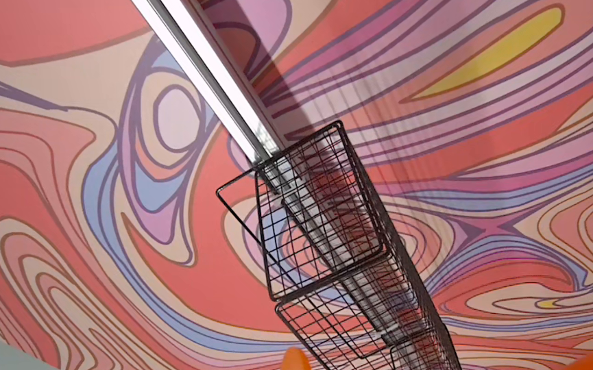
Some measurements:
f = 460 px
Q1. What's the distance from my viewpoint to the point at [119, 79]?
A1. Looks like 16.4 inches.

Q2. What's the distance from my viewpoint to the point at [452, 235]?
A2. Looks like 22.7 inches.

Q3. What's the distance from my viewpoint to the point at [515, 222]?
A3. Looks like 22.4 inches.

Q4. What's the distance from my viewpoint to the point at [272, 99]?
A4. Looks like 17.3 inches.

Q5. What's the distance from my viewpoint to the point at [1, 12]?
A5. Looks like 14.7 inches.

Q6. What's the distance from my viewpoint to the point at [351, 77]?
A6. Looks like 17.1 inches.

